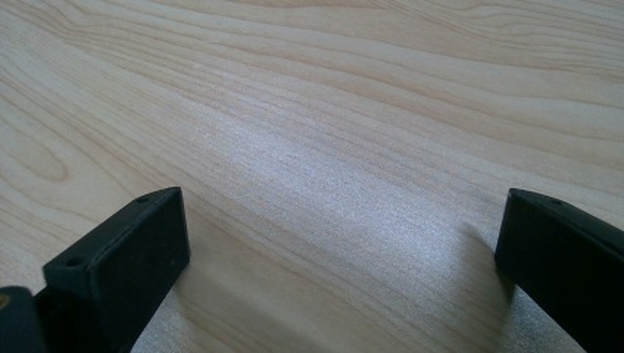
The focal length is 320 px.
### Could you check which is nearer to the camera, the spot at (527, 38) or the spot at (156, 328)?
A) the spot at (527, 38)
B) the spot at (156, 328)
B

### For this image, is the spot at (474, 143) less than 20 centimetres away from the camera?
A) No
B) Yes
B

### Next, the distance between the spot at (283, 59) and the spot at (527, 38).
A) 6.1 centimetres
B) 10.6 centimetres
B

